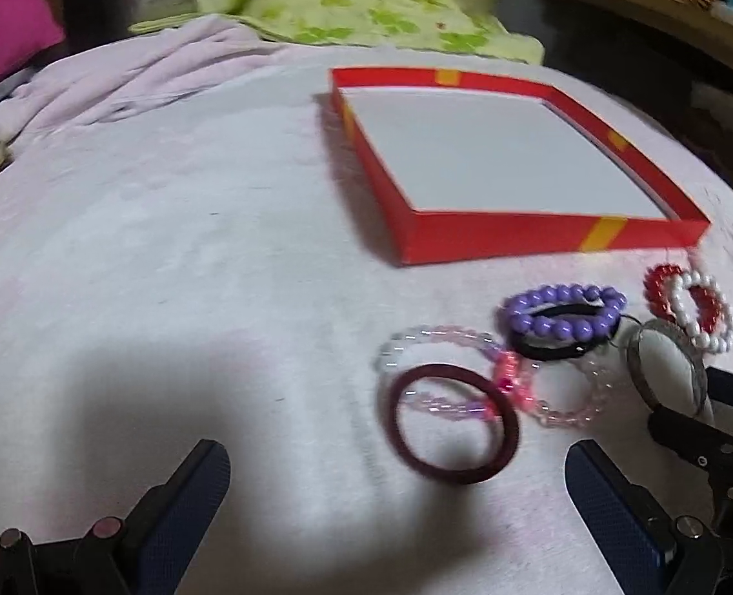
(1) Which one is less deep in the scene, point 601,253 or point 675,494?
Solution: point 675,494
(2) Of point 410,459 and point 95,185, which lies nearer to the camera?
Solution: point 410,459
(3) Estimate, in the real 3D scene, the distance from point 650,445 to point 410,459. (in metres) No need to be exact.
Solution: about 0.12 m
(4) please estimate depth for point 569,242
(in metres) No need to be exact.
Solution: about 0.21 m
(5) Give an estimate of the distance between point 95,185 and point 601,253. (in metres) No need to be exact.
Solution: about 0.38 m
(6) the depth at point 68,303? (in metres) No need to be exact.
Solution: about 0.18 m
